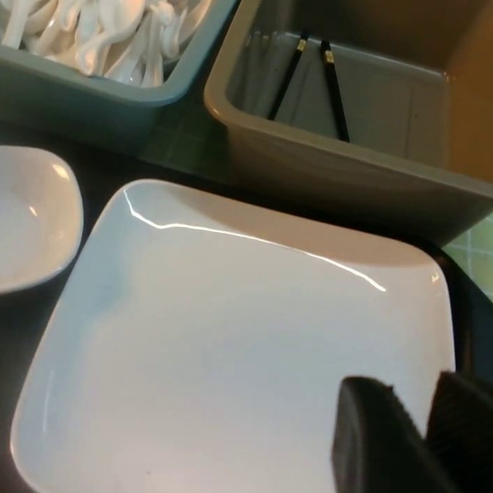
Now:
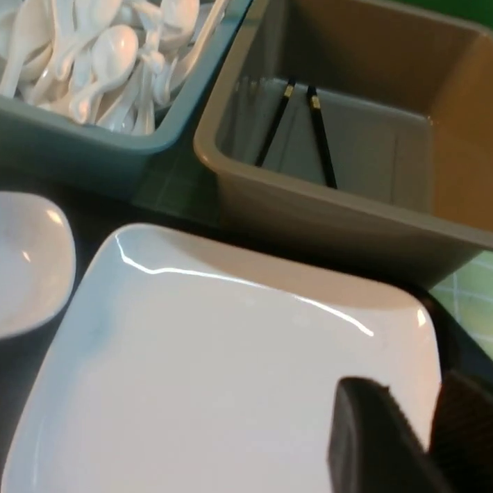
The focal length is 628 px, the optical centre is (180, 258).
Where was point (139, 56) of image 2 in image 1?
[147, 7]
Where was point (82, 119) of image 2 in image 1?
[89, 70]
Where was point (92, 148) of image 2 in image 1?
[99, 100]
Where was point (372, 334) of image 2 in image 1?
[384, 289]
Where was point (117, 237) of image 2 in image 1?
[125, 192]
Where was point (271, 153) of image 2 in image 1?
[283, 107]
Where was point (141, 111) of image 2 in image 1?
[150, 64]
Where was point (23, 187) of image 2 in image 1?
[29, 141]
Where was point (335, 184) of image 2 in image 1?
[347, 138]
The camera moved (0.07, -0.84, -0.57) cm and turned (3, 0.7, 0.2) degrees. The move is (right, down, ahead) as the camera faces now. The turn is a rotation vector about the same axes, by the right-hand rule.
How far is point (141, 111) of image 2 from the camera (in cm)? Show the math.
In image 1: (150, 64)
Lens distortion: small
Corrected for the turn = (150, 64) rotated by (-3, -0.7, -0.2) degrees = (142, 99)
Parallax in y = 99 - 111 = -12 px
Pixels from centre = 99 - 258 = -159 px
Depth = (focal length * move down - pixels from centre * move ahead) / parallax = (628 * (-0.84) - (-159) * (-0.57)) / (-12) = (-527.52 - 90.63) / (-12) = -618.15 / (-12) = 51.5 cm
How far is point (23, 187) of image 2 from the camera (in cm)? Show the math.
In image 1: (29, 141)
Lens distortion: small
Corrected for the turn = (29, 141) rotated by (-3, -0.7, -0.2) degrees = (22, 175)
Parallax in y = 175 - 187 = -12 px
Pixels from centre = 175 - 258 = -83 px
Depth = (focal length * move down - pixels from centre * move ahead) / parallax = (628 * (-0.84) - (-83) * (-0.57)) / (-12) = (-527.52 - 47.31) / (-12) = -574.83 / (-12) = 47.9 cm
